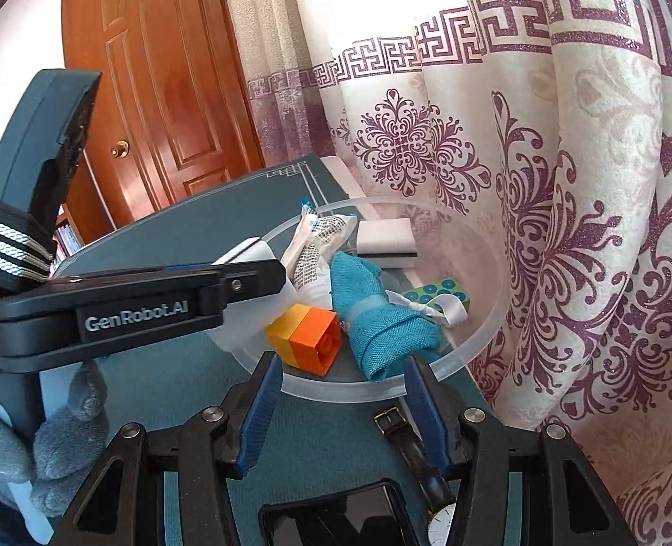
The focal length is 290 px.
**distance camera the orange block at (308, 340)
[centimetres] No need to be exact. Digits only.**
17

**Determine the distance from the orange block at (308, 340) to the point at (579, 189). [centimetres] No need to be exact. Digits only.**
16

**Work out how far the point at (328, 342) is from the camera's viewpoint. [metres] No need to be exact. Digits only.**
0.19

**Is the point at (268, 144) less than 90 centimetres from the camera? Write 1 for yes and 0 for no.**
1

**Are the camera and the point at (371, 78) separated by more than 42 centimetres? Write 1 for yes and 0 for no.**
0

